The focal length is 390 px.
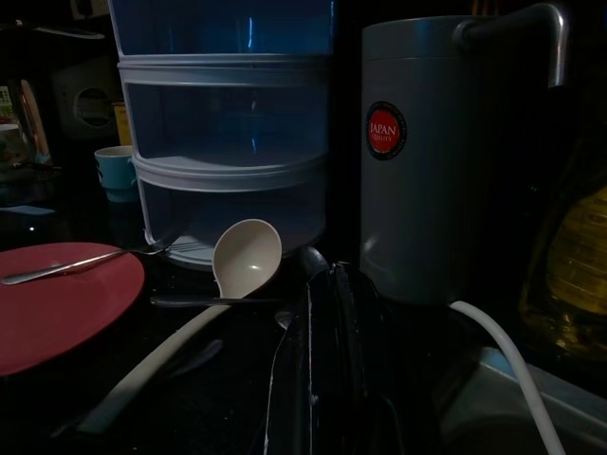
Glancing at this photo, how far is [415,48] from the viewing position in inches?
10.52

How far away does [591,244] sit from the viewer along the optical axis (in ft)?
0.893

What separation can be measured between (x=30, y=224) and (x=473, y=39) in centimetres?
58.5

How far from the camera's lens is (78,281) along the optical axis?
0.398m

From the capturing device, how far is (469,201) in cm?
31.5

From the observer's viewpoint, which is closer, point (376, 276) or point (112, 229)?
point (376, 276)

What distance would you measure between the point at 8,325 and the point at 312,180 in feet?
1.081

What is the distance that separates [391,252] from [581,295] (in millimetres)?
142

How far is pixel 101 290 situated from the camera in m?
0.383

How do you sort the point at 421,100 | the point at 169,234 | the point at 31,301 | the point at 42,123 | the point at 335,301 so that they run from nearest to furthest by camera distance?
the point at 335,301, the point at 421,100, the point at 31,301, the point at 169,234, the point at 42,123

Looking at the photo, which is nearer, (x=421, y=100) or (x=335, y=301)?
(x=335, y=301)

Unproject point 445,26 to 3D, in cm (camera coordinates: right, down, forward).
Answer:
(9.4, -13.0, 25.3)

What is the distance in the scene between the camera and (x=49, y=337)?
0.316 metres

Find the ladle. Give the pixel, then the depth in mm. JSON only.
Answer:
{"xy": [243, 254], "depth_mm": 376}

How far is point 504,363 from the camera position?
1.006ft

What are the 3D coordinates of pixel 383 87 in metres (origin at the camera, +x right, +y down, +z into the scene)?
(0.061, -0.104, 0.294)

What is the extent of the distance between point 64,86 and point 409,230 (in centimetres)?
60.8

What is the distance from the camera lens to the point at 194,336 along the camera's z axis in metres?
0.314
